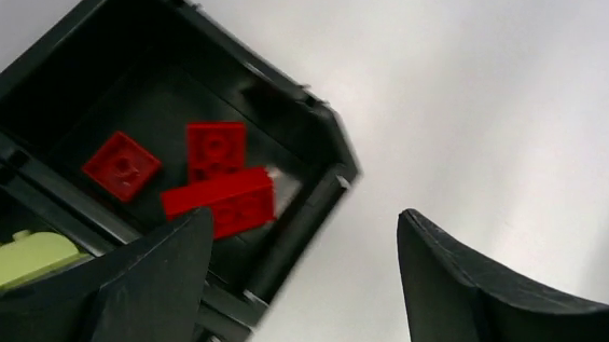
Q1. Teleop here, how wide is the red lego located at <123, 165> so I can set the jaws, in m?
A1. 0.033

Q2. How far does the red lego located at <123, 165> lie from the point of view of this shot, in m?
A2. 0.252

